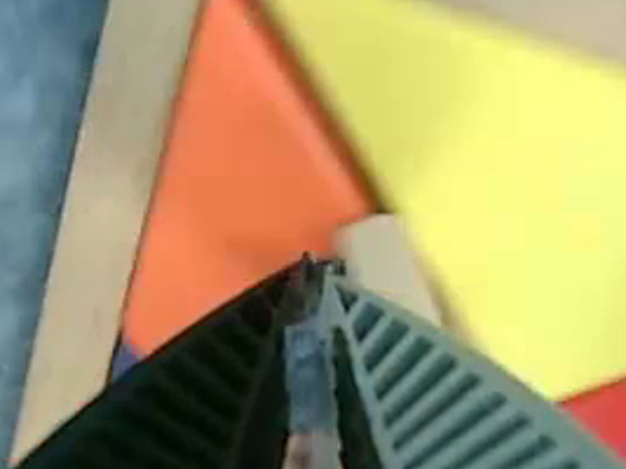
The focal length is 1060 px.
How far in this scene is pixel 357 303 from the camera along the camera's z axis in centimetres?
12.1

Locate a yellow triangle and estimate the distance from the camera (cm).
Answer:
[610, 186], 12.6 cm

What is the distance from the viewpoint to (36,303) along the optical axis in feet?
0.48

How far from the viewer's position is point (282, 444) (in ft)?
0.39

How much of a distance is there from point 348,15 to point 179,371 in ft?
0.14

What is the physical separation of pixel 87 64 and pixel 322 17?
31 millimetres

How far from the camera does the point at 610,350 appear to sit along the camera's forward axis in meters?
0.14

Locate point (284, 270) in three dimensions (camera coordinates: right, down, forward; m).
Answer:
(-0.003, 0.004, 0.131)

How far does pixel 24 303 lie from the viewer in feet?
0.48

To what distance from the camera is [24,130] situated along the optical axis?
0.14 metres

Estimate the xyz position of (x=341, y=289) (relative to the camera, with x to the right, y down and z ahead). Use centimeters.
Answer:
(0.3, 0.6, 12.5)

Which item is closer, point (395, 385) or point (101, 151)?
point (395, 385)

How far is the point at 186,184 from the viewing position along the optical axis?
5.23 inches

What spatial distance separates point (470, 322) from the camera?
134 mm

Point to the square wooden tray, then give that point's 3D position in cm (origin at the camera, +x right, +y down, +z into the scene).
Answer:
(130, 69), at (-2.2, -2.0, 12.9)

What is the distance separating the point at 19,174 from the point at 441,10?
5.8 cm

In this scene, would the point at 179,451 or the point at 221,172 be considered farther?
the point at 221,172
